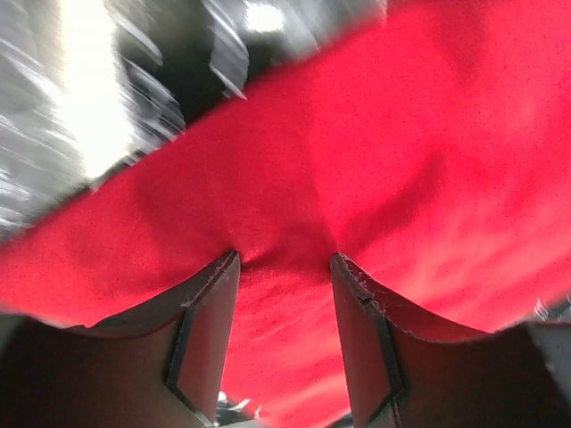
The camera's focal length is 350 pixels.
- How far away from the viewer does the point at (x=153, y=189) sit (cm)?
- 12.1 cm
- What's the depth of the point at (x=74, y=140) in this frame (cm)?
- 10.7 cm
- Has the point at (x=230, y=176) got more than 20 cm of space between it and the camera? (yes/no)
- no
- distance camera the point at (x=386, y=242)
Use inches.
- 6.1 in
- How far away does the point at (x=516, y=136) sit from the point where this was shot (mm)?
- 139 mm
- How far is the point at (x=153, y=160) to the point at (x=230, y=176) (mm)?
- 26 mm
